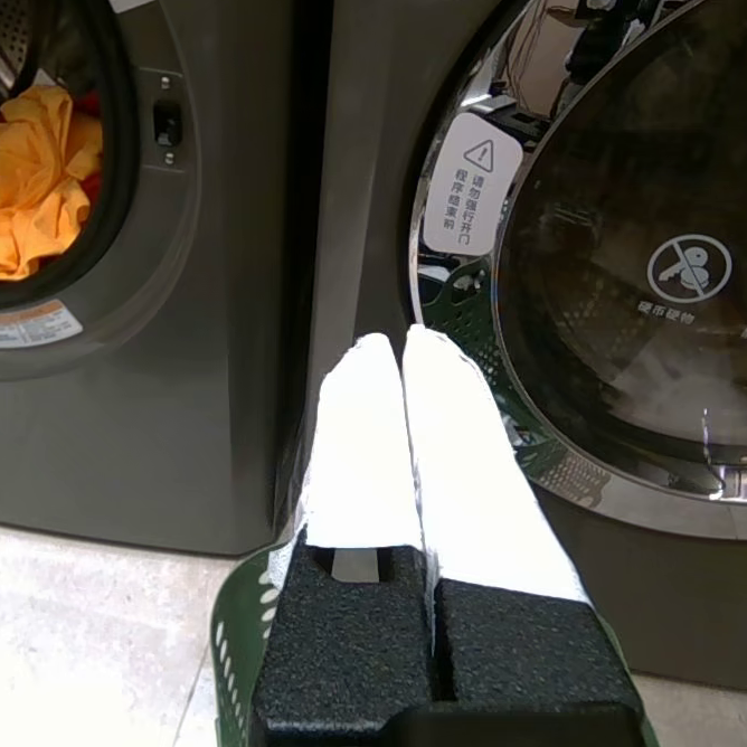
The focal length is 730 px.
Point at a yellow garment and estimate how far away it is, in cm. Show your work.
Position in the image: (40, 150)
Endpoints: (22, 279), (44, 86)
Span in the image = sqrt((44 - 22)^2 + (279 - 86)^2) = 194 px
Physical span ≈ 20.2 cm
Depth = focal length * physical span / span in the image = 730 * 20.2 / 194 = 76.0 cm
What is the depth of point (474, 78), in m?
0.441
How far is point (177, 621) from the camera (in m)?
0.872
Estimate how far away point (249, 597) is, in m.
0.592
